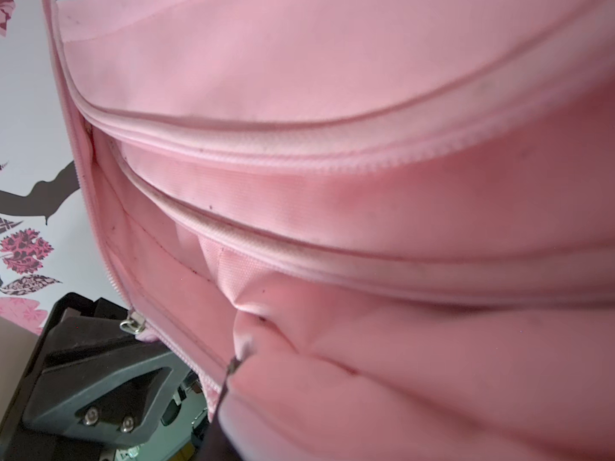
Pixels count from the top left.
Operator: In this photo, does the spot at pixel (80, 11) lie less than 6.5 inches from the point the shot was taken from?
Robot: yes
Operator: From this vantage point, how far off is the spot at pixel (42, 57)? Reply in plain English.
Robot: About 16.3 inches from the camera.
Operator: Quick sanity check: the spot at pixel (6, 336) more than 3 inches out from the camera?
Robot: yes
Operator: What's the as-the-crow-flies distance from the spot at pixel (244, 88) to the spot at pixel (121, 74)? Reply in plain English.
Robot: Straight line: 2.3 inches.
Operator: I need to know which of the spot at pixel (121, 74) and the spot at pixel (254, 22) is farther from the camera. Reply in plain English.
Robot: The spot at pixel (121, 74) sits farther back.
